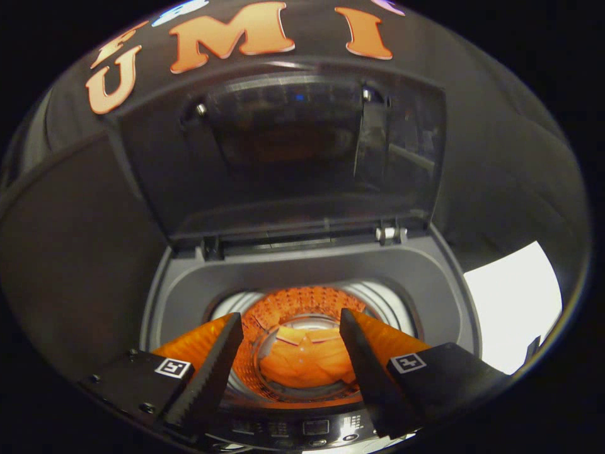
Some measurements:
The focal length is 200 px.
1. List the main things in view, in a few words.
Washing machine, orange cloth, letters, white sheet, gripper jaws
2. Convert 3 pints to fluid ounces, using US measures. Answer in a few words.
48 US fluid ounces
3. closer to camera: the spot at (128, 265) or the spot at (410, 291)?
the spot at (128, 265)
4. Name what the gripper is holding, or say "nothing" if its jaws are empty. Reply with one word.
Nothing
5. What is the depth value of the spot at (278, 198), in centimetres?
27.3 centimetres
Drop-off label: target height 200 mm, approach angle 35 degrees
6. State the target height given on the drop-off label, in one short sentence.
The target height is 200 mm.
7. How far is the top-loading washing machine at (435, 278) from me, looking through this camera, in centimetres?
24.1 centimetres
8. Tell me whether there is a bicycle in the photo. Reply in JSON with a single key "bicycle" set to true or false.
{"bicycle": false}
